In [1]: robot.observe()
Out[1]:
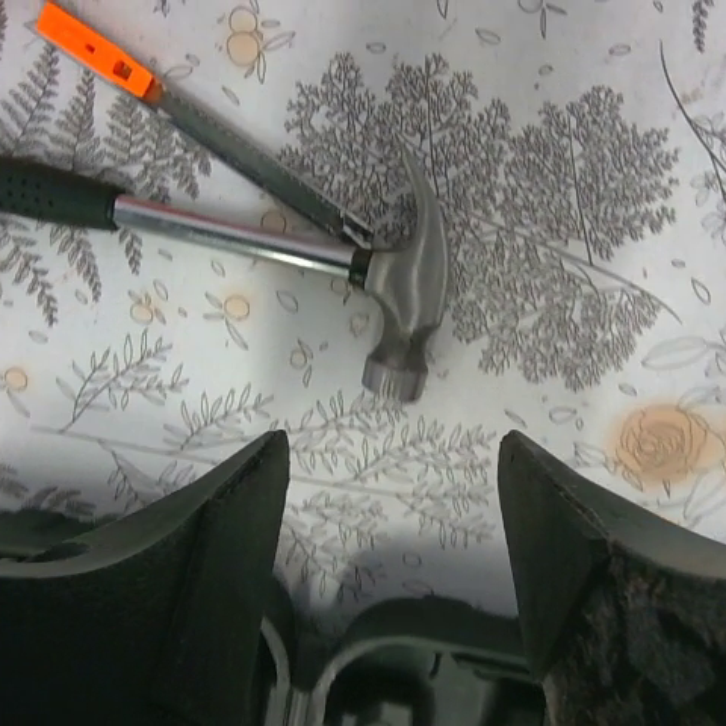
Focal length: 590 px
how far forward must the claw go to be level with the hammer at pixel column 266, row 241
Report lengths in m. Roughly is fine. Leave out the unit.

0.06

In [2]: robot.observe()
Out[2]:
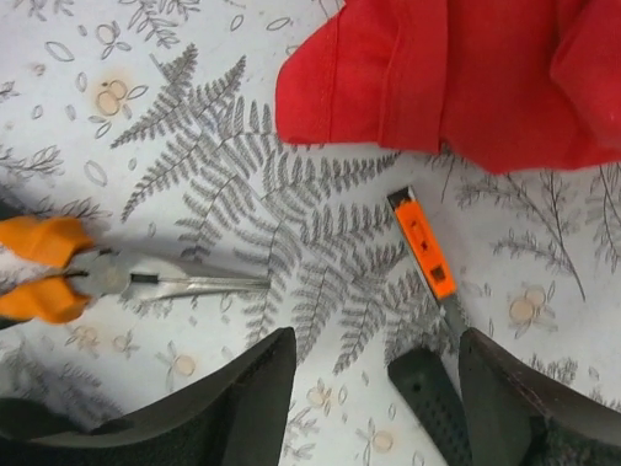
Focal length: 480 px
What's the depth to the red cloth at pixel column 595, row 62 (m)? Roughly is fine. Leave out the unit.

0.13

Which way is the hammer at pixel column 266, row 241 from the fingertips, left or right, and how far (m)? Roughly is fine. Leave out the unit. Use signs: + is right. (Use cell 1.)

-0.04

